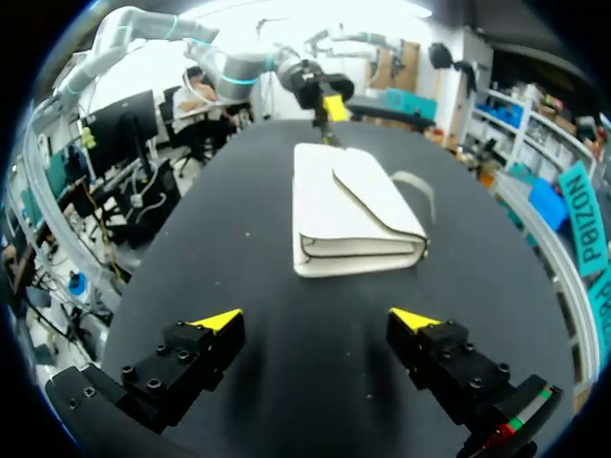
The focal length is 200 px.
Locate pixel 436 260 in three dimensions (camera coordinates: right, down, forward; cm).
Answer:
(15.1, 2.9, 22.0)

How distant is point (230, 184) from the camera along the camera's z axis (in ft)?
1.055

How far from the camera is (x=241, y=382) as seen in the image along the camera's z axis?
0.123 metres

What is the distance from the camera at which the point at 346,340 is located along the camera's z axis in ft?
0.511

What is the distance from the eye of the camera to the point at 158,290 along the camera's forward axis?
17.1cm

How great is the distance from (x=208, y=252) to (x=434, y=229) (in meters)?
0.306

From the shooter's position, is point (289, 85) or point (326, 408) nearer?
point (326, 408)

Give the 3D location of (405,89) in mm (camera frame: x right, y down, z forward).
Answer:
(1413, -2340, 2333)

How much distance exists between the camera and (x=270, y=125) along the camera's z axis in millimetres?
616

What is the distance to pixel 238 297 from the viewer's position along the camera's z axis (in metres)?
0.179

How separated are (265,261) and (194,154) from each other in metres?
2.370

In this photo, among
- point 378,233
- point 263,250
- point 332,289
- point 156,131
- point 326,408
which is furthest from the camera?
point 156,131

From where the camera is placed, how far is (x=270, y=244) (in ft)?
0.750

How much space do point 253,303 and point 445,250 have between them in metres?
0.243

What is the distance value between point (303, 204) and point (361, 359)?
5.77 inches

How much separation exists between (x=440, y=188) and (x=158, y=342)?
0.509 m

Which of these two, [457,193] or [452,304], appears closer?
[452,304]

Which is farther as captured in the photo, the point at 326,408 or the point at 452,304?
the point at 452,304

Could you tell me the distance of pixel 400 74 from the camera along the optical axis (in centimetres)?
214.3

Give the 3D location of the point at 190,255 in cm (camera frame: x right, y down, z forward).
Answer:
(-15.1, 2.1, 21.1)

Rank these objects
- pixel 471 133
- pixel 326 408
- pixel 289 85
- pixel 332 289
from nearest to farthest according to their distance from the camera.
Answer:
pixel 326 408
pixel 332 289
pixel 289 85
pixel 471 133

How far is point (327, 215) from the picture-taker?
178mm

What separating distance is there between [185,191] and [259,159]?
176.5cm
